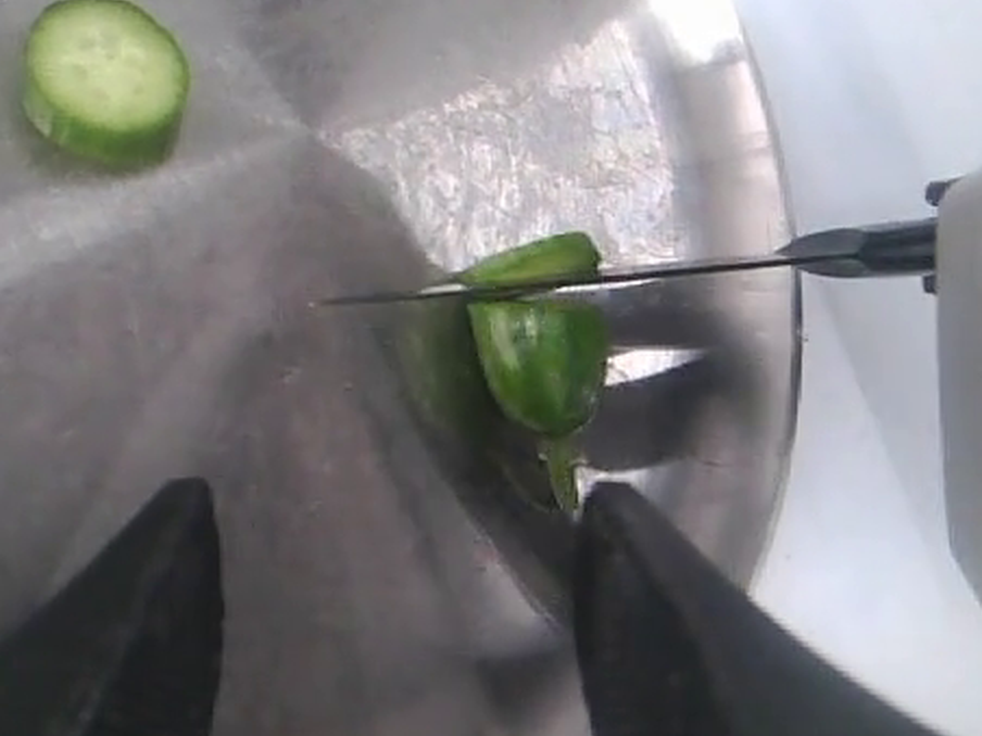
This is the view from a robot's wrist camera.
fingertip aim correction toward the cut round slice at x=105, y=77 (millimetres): left: 45, then up: 43
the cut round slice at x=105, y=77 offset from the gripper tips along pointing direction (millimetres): 63
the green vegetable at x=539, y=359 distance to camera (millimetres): 186
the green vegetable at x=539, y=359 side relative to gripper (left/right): right
